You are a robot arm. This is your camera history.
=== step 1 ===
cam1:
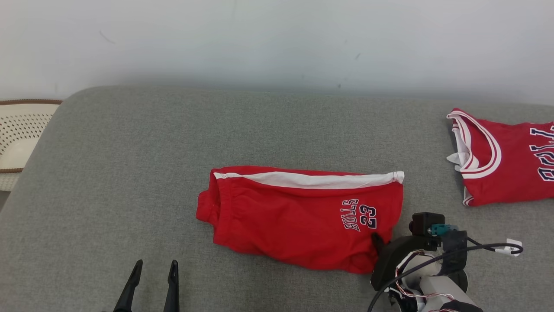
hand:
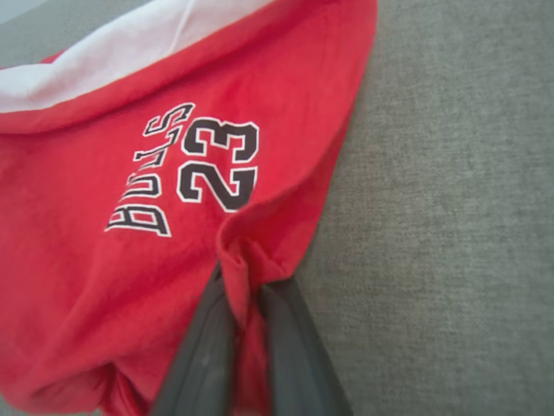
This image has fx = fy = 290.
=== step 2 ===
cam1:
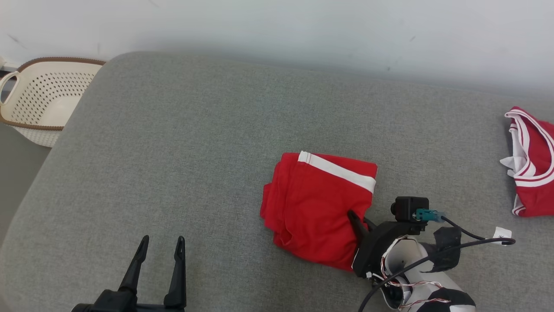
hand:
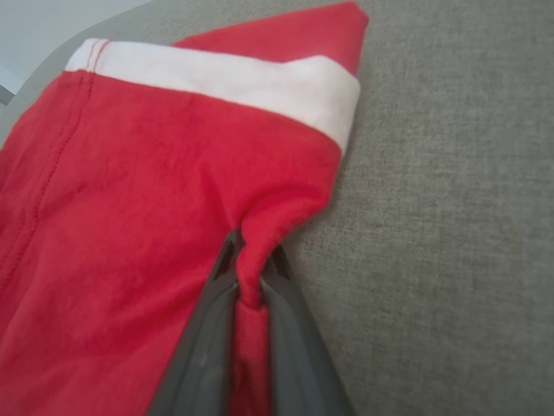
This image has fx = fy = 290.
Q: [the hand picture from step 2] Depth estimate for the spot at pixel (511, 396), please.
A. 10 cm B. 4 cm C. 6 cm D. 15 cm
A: C. 6 cm
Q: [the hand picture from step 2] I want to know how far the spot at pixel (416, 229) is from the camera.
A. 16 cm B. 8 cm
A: B. 8 cm
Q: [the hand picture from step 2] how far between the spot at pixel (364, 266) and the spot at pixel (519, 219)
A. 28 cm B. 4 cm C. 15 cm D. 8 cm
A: B. 4 cm
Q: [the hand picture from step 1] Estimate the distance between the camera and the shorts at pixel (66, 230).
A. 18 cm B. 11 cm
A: B. 11 cm
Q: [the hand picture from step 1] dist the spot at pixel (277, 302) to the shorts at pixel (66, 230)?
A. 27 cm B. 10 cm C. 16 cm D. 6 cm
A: B. 10 cm
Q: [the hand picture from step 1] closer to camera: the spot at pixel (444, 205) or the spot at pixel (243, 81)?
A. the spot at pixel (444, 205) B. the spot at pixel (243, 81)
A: A. the spot at pixel (444, 205)
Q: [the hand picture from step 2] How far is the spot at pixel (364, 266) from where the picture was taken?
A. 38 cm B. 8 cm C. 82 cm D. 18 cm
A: B. 8 cm
